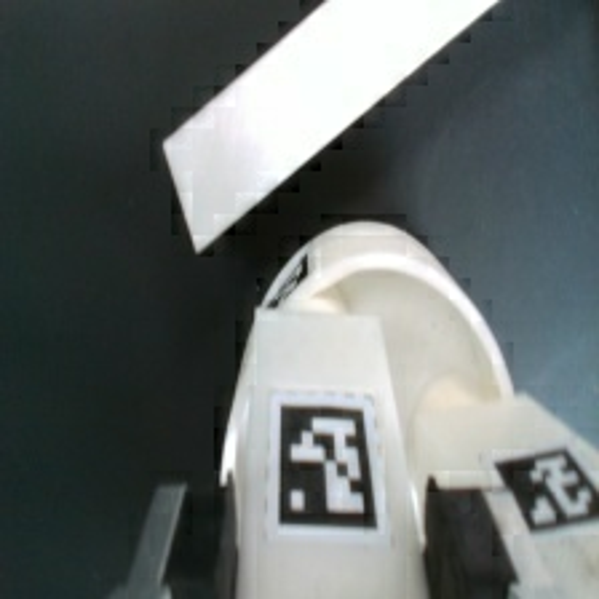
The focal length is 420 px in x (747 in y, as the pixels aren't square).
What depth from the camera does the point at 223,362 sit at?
0.540ft

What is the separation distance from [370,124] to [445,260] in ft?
0.135

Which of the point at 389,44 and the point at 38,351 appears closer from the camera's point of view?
the point at 389,44

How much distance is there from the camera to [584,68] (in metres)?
0.151

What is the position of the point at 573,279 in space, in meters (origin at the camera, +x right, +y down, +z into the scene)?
(0.103, -0.003, 0.162)

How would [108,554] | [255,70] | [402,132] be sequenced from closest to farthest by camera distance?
[255,70], [402,132], [108,554]

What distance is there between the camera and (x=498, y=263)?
161 mm

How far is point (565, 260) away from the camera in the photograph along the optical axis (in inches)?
6.34

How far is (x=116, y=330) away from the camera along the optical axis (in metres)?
0.162

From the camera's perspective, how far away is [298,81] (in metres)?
0.121

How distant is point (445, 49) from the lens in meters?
0.150

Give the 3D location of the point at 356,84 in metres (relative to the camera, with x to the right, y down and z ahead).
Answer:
(0.015, -0.034, 0.122)

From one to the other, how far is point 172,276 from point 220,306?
0.019m

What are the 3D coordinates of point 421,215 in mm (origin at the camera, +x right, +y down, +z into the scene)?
(44, -17, 158)

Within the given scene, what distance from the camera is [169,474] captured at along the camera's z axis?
0.171 metres

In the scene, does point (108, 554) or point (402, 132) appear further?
point (108, 554)

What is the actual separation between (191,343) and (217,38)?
0.064m

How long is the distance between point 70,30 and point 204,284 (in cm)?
6.7

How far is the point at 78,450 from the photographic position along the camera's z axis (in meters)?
0.169

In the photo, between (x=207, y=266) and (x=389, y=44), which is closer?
(x=389, y=44)

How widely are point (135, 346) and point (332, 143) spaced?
87 millimetres

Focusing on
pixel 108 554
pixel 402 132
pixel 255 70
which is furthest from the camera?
pixel 108 554
